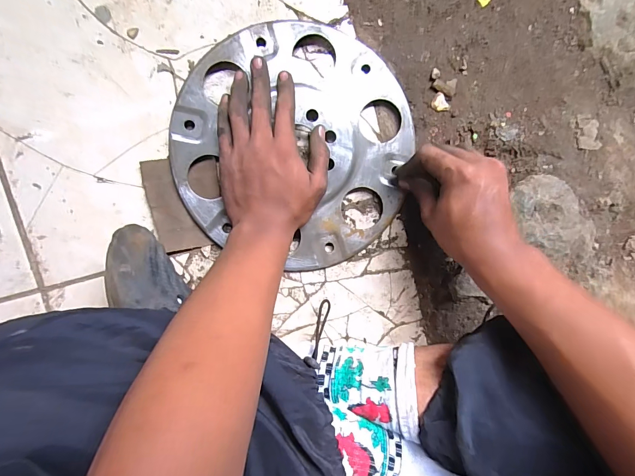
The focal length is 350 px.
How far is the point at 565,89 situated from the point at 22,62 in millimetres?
592

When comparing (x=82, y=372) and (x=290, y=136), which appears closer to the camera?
(x=82, y=372)

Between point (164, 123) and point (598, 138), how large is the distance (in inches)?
19.62

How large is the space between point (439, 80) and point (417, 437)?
372mm

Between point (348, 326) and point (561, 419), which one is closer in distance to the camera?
point (561, 419)

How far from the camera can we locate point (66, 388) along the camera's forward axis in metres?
0.222

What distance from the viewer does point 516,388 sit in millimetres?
287

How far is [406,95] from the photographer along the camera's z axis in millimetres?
397

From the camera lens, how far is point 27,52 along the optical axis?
1.157ft

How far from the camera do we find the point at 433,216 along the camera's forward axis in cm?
33.9

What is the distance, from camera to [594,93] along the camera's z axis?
41.8cm

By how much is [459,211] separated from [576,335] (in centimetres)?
12.6

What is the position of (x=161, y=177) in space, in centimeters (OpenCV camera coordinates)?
(-16.9, -6.6, 38.1)

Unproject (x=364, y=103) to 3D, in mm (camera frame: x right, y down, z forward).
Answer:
(51, -148, 387)

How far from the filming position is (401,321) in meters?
0.426

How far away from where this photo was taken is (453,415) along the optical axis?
0.288m

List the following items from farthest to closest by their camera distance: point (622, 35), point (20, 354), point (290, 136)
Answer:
point (622, 35), point (290, 136), point (20, 354)

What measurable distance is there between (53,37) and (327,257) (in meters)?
0.360

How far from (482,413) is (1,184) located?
50.4 centimetres

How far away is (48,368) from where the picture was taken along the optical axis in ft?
0.725

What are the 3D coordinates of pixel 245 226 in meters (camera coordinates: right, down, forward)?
(-0.069, -0.011, 0.337)

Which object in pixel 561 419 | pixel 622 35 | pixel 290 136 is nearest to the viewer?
pixel 561 419

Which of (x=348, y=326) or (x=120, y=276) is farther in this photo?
(x=348, y=326)
